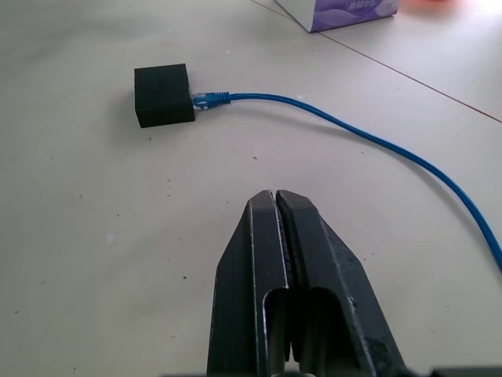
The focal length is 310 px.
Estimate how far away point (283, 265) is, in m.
0.064
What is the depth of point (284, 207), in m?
0.081
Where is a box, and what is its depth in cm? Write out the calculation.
Location: (163, 95)
Edge pixels: (135, 98), (190, 91)
Apparent size = √((190 - 135)² + (98 - 91)²) = 55 px
Real size ≈ 4.1 cm
Distance = focal length × real size / apparent size = 310 × 4.1 / 55 = 23.1 cm
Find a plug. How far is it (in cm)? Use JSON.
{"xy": [208, 99], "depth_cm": 24.2}
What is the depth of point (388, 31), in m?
0.339
